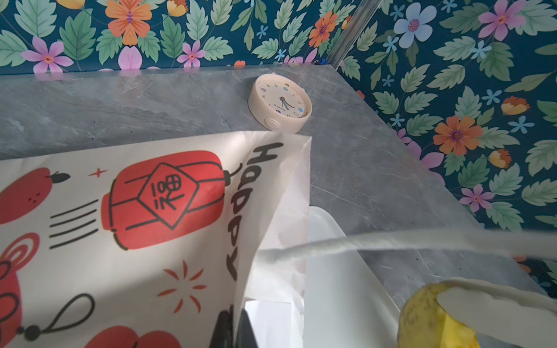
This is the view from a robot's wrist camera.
Please report the distance between the lens and the surface at x=84, y=72.

Around 367 millimeters.

camera to the surface at x=48, y=33 distance pls

About 314 millimeters from the camera.

Need to know how much deeper the surface at x=453, y=223 is than the surface at x=313, y=300.

257 millimeters more distance.

What's the depth to the surface at x=60, y=59?

The camera is 345 millimeters from the surface at x=60, y=59.

Guess how far the surface at x=132, y=1 is from the lens.

About 361 millimeters from the camera.

